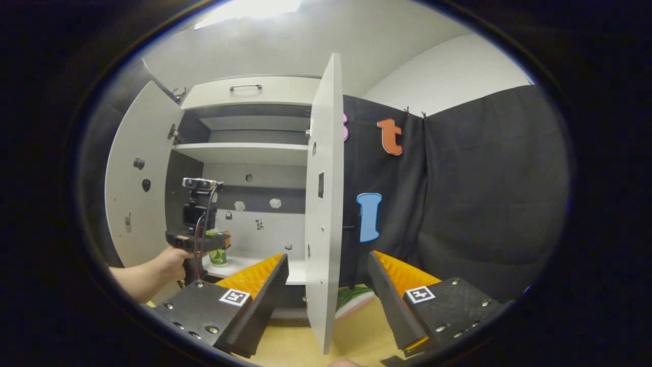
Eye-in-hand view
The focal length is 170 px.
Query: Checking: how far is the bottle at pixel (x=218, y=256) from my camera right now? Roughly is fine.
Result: About 41 centimetres
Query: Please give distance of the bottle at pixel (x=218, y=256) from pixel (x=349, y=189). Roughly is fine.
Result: About 69 centimetres
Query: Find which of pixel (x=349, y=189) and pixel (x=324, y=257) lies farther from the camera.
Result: Pixel (x=349, y=189)
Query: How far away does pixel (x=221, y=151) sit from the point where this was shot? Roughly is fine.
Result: About 43 centimetres
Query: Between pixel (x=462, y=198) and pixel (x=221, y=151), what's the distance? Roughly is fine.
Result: About 117 centimetres
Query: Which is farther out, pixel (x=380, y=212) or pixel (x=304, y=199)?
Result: Pixel (x=380, y=212)
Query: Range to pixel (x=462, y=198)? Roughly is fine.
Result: About 71 centimetres
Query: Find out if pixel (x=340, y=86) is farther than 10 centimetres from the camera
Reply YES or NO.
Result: YES
